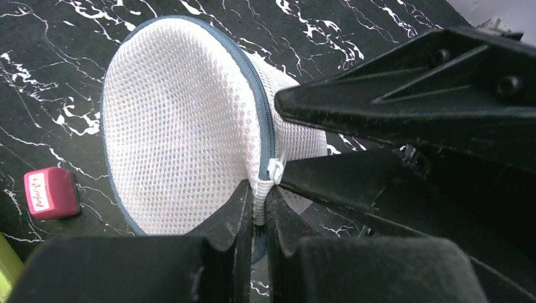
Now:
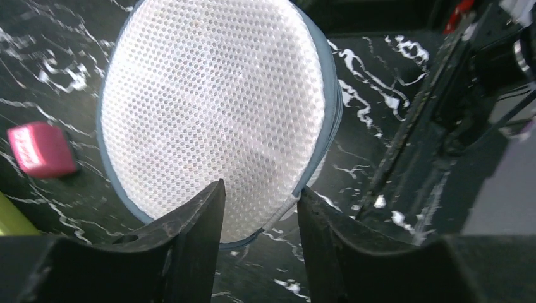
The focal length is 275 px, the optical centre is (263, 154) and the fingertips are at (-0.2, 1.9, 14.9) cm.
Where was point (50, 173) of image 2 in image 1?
[54, 216]
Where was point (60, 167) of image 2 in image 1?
[65, 210]
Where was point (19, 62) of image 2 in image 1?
[40, 105]
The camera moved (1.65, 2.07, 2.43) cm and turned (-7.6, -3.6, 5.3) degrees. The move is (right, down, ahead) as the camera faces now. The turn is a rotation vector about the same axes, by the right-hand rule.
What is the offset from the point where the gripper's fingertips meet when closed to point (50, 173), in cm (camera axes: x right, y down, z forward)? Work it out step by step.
Match in image 1: (54, 216)
Lens distortion: small
With the camera's turn undone = (54, 216) rotated by (7.6, 3.6, -5.3) degrees = (89, 194)
Parallax in x = 89 - 50 = 39 px
Pixels from centre = 89 - 263 = -174 px
Depth = (focal length * move right - pixels from centre * move ahead) / parallax = (275 * 1.65 - (-174) * 2.43) / 39 = (453.75 - (-422.82)) / 39 = 876.57 / 39 = 22.5 cm
Right of the camera: about -17.8 cm
Down from the camera: about 1.6 cm
From the fingertips = (right, down, depth) - fingertips = (-17.8, 1.6, 22.5) - (-0.2, 1.9, 14.9) = (-17.6, -0.3, 7.6) cm
Between the fingers? no
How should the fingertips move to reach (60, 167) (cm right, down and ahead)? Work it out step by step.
Match in image 1: (65, 210)
Lens distortion: small
With the camera's turn undone = (65, 210) rotated by (7.6, 3.6, -5.3) degrees = (98, 187)
Parallax in x = 98 - 60 = 38 px
Pixels from centre = 98 - 263 = -165 px
Depth = (focal length * move right - pixels from centre * move ahead) / parallax = (275 * 1.65 - (-165) * 2.43) / 38 = (453.75 - (-400.95)) / 38 = 854.7 / 38 = 22.5 cm
Right of the camera: about -16.9 cm
Down from the camera: about 1.1 cm
From the fingertips = (right, down, depth) - fingertips = (-16.9, 1.1, 22.5) - (-0.2, 1.9, 14.9) = (-16.7, -0.8, 7.6) cm
Between the fingers? no
